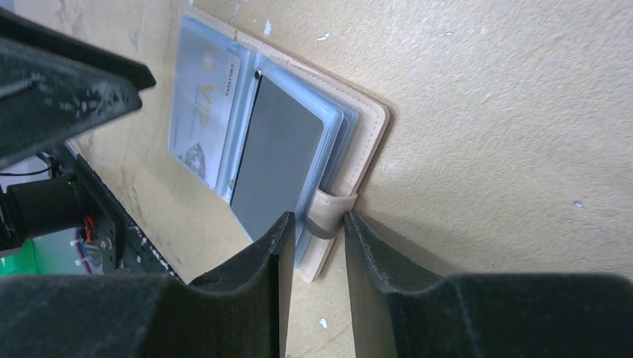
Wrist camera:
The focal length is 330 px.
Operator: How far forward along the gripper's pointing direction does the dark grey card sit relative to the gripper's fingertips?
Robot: around 3.5 cm
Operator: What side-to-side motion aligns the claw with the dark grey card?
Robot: left 1.6 cm
